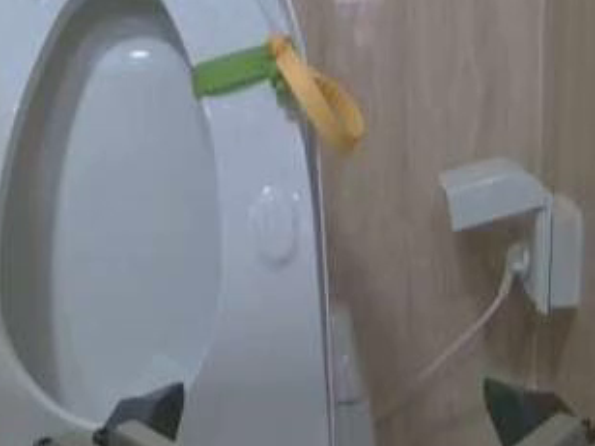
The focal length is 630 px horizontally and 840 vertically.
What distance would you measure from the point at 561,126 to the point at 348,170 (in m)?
0.279

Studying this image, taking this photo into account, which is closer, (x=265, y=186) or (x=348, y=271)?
(x=265, y=186)

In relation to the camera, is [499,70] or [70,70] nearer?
[70,70]

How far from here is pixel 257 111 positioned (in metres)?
0.529

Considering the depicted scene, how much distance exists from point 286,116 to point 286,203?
0.056 m

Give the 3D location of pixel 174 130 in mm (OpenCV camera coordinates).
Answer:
(-116, -66, 588)

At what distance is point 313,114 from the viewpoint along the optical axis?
19.85 inches

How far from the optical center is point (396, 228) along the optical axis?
34.36 inches

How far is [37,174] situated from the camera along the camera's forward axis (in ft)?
1.903

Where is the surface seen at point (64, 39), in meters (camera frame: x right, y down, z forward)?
(-0.214, -0.127, 0.574)

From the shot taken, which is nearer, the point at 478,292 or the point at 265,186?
the point at 265,186

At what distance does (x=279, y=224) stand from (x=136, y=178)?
0.164 m

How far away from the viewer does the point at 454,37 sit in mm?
834

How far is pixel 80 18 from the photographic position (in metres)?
0.575

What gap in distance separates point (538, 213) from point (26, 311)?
55.6 centimetres

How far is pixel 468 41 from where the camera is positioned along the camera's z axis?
833mm

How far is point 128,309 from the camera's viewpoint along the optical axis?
0.598 metres

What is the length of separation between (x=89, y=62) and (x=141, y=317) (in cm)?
18.9

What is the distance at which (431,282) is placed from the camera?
0.876 m

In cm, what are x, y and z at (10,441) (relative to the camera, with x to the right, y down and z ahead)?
(-25.3, 14.4, 55.1)

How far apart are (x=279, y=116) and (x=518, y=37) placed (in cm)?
45.0
